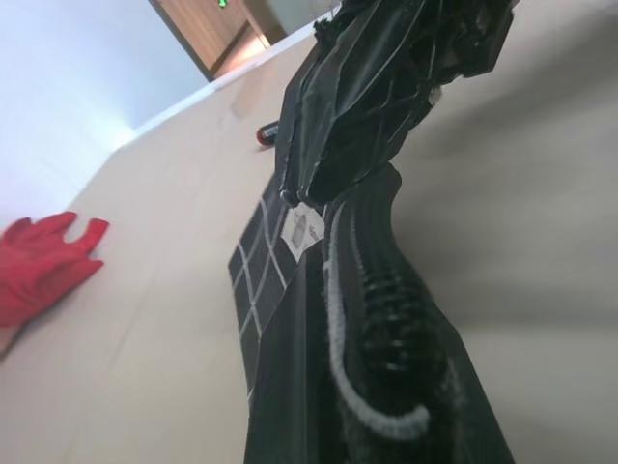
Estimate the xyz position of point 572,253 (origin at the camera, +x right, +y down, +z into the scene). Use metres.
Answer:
(0.104, 0.011, 0.148)

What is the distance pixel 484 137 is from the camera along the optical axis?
0.725 ft

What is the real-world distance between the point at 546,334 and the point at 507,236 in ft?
0.162

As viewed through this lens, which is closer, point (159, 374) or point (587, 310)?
point (587, 310)

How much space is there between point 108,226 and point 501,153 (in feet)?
1.675

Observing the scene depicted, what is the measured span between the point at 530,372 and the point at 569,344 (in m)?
0.016

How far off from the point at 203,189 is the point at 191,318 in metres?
0.192

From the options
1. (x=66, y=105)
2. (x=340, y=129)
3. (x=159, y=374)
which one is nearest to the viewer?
(x=340, y=129)

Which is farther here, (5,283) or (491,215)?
(5,283)

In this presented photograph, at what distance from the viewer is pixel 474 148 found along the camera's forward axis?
0.219 meters

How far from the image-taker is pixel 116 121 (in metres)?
0.947

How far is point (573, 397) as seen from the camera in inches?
4.62

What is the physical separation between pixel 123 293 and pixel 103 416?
13.5cm

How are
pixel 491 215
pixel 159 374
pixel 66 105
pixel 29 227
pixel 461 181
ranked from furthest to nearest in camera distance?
pixel 66 105, pixel 29 227, pixel 159 374, pixel 461 181, pixel 491 215

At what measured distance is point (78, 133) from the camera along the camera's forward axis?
84.6cm

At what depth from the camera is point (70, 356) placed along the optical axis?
0.331 m

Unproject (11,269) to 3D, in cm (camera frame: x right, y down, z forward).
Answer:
(-30.8, 4.4, 38.6)

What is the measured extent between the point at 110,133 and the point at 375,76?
99.4cm

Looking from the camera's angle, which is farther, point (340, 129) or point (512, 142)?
point (512, 142)

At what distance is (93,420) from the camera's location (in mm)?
250

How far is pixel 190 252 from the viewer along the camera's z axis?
337 mm

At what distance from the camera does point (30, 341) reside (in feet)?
1.321

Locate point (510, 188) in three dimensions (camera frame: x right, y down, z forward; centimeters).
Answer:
(9.9, -1.9, 18.7)
